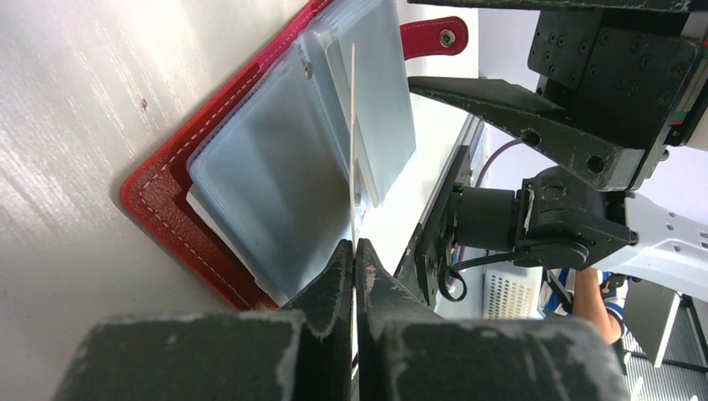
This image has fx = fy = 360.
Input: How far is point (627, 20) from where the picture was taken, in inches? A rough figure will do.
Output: The depth is 6 in.
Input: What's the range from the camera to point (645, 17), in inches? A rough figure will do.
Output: Estimated at 6 in.
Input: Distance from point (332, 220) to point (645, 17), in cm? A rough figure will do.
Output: About 15 cm apart.
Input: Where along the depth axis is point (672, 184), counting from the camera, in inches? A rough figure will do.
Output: It's roughly 23 in from the lens.
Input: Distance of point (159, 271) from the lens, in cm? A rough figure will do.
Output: It's about 9 cm away.
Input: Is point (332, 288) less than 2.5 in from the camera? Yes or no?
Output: No
